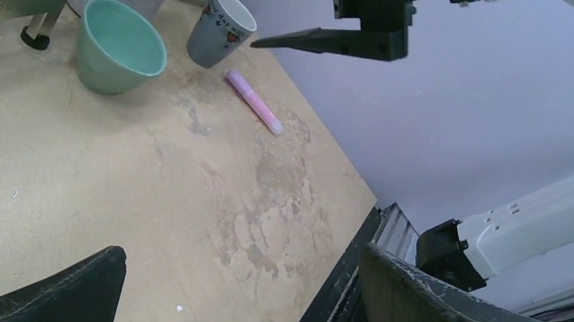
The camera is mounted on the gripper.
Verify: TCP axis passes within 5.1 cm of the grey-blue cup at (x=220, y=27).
nope

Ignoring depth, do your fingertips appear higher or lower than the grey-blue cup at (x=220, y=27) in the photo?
Lower.

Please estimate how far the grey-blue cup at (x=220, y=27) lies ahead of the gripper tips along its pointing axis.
Approx. 41.0 cm.

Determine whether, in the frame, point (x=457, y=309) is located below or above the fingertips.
Below.

